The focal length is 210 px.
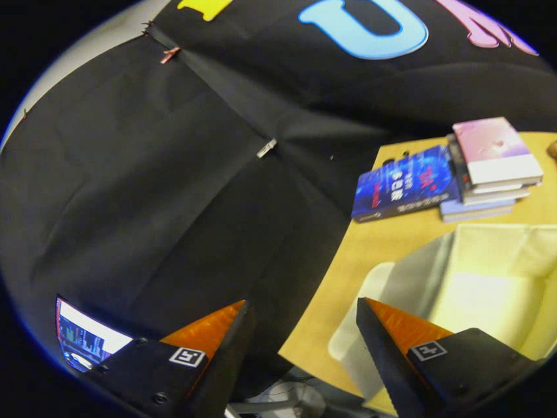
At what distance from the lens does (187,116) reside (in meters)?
0.672

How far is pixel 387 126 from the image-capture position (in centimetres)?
62.8

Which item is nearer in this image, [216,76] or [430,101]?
[430,101]

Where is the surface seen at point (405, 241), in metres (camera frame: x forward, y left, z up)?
(0.409, -0.277, -0.082)

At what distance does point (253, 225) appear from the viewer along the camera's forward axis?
2.573 feet

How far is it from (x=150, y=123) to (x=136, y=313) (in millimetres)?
732

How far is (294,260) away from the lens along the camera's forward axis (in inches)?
33.57

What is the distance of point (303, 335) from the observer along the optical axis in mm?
415

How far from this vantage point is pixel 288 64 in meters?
0.562

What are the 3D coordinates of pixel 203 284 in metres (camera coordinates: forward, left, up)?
(0.664, 0.264, -0.292)

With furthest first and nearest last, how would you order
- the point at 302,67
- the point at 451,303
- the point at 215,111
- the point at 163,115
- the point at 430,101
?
the point at 215,111, the point at 163,115, the point at 302,67, the point at 430,101, the point at 451,303

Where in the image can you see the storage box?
(509,280)

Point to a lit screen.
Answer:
(80, 339)

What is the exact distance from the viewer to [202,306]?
2.130 ft

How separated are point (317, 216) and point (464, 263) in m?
0.729

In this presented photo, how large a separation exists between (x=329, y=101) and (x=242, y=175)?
0.439m

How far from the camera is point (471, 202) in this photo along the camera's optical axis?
288mm

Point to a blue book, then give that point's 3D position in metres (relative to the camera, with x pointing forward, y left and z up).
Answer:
(403, 184), at (0.442, -0.293, 0.071)

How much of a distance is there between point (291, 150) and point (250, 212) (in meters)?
0.334

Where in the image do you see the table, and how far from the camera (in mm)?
(378, 248), 455 mm

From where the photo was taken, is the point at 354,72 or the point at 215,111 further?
the point at 215,111
